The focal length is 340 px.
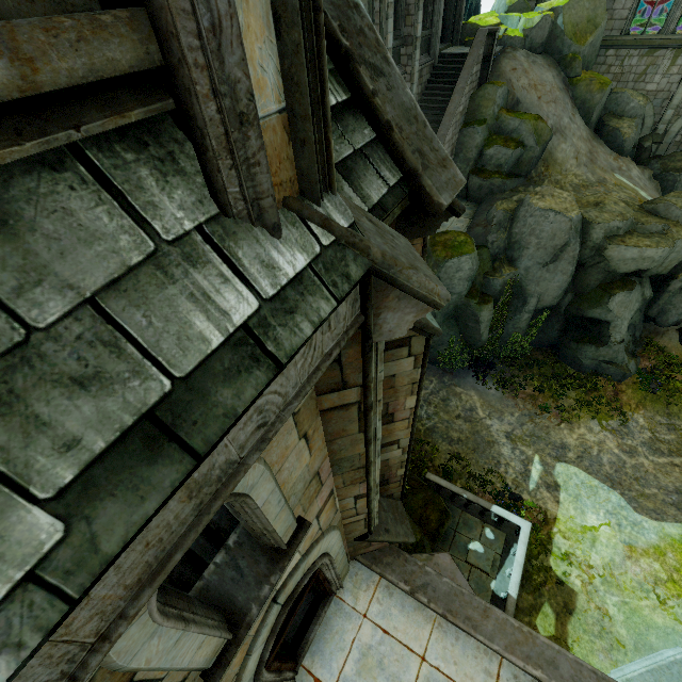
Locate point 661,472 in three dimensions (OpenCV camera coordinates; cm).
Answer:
(1385, 569, 1475)

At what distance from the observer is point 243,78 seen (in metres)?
1.24

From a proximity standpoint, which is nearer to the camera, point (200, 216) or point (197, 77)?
point (197, 77)

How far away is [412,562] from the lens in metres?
7.64

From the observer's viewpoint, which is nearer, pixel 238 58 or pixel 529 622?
pixel 238 58

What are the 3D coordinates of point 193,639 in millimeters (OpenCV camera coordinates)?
(-1101, 2229, 2543)

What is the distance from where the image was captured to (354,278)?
2004mm

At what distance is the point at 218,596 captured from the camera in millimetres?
3322

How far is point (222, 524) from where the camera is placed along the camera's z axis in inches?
156

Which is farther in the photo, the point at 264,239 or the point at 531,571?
the point at 531,571

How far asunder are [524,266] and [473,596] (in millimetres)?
13876

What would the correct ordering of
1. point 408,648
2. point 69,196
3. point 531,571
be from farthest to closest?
point 531,571 > point 408,648 > point 69,196

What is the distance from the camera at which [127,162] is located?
1316 mm

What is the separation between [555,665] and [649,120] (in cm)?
2934

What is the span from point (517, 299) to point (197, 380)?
18806mm

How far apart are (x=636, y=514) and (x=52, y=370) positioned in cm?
1902

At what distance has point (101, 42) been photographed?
109 centimetres

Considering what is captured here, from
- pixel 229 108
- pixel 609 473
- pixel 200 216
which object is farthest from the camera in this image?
pixel 609 473

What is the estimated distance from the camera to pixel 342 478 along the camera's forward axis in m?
4.57

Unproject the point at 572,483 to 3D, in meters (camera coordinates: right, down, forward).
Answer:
(9.89, 6.07, 14.55)

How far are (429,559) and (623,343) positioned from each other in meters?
15.3

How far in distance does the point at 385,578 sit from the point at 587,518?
10811mm

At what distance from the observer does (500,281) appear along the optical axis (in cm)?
1638
